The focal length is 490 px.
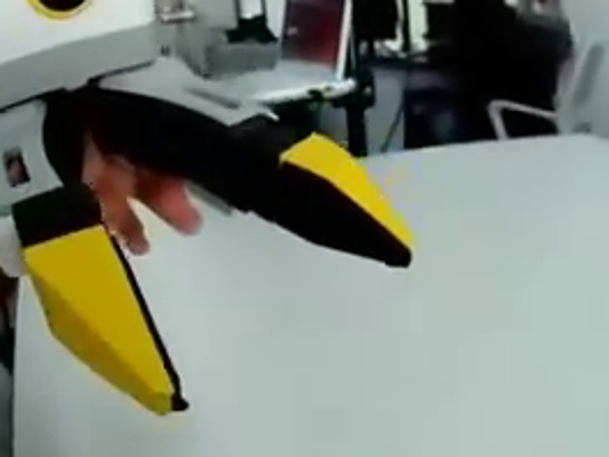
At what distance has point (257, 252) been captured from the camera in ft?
1.498

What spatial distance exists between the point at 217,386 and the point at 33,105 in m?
0.205

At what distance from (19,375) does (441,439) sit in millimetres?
284

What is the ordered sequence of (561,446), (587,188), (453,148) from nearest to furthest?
(561,446) < (587,188) < (453,148)

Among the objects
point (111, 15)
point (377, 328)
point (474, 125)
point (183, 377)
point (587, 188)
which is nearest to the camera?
point (111, 15)

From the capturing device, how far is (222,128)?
149 millimetres

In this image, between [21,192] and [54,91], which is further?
[54,91]

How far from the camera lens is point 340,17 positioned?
0.671 m

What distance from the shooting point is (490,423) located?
0.256 metres

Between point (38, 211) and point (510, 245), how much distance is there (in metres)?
0.453

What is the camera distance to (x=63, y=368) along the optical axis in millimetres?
299

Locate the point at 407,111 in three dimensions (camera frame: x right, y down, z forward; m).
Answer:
(0.466, -0.519, 2.100)

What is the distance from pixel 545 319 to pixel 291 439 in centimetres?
23.0

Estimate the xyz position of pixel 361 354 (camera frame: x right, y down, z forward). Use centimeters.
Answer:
(3.9, 8.3, 31.8)

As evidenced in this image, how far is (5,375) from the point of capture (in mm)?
299

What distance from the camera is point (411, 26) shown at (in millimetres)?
3703

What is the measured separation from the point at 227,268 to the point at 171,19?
150.10 inches

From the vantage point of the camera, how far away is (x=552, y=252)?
459 millimetres

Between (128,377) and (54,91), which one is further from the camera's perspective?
(54,91)

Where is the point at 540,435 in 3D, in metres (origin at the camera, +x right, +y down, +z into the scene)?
(0.145, 0.113, 0.245)

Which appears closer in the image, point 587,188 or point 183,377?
point 183,377

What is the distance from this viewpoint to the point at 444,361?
0.311 meters

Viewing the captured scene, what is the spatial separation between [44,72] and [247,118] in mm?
72
